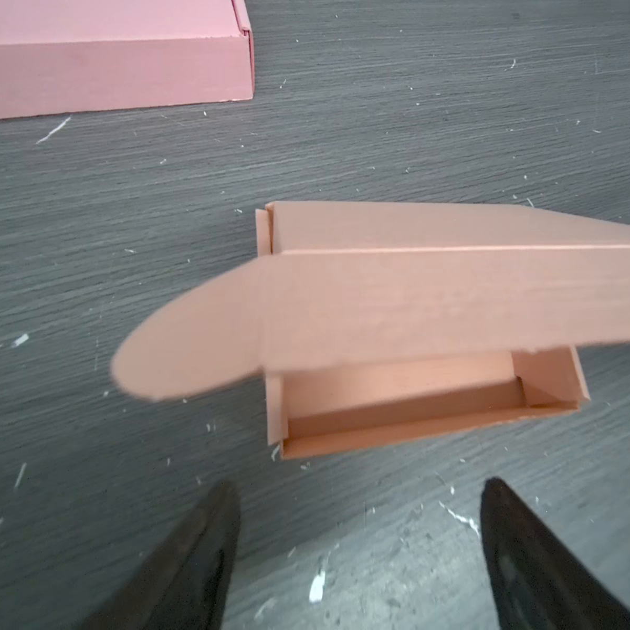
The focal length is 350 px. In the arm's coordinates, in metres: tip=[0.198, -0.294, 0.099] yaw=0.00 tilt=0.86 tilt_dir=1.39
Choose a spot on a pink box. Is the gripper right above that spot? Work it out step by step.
Pink box: pixel (32, 58)
Going straight down, the gripper lands at: (314, 479)
Gap right in the picture ≈ -0.155 m
Gap up in the picture ≈ 0.186 m
Picture right, in the arm's axes = (cos(yaw), sin(yaw)) = (cos(0.00), sin(0.00)) = (1.000, 0.000)
Picture up, in the arm's axes = (-sin(yaw), cos(yaw)) = (0.000, 1.000)
Move = gap right × picture right + gap up × picture up = -0.155 × (1.000, 0.000) + 0.186 × (0.000, 1.000) = (-0.155, 0.186) m
Target = tip + move = (0.198, -0.294) + (-0.155, 0.186) = (0.043, -0.108) m
Distance to move = √((-0.155)² + 0.186²) = 0.242 m
Lined up (within 0.02 m)? 0.242 ≥ 0.02, so no
